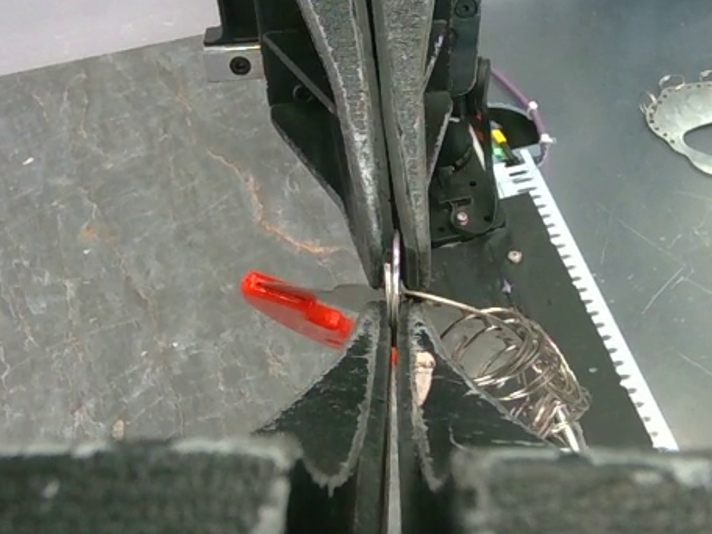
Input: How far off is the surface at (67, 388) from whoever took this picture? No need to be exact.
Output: 52 cm
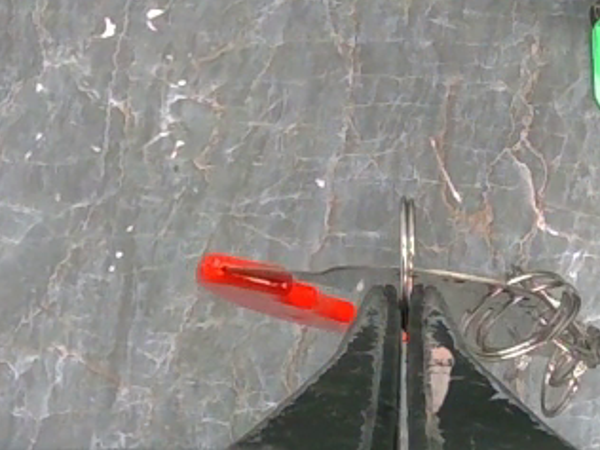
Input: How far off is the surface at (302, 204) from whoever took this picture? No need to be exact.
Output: 39 cm
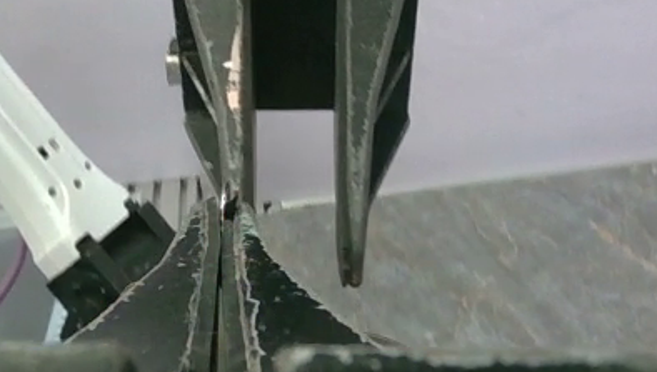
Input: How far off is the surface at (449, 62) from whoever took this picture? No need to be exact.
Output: 79 cm
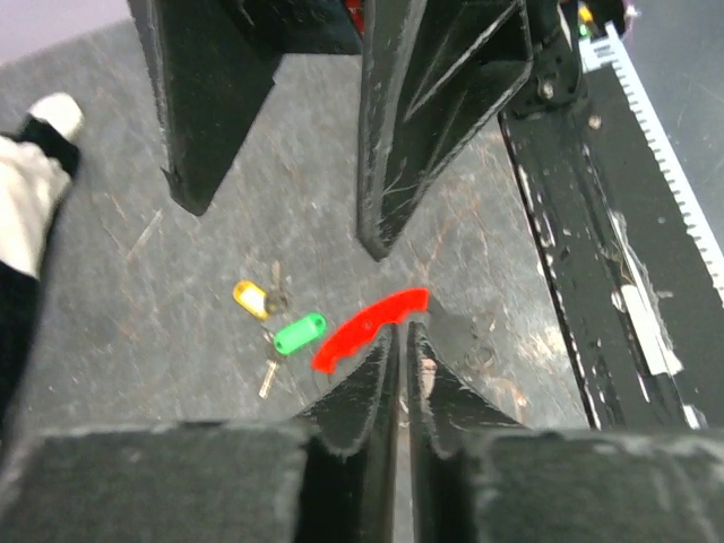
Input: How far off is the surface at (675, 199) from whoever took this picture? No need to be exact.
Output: 37 cm
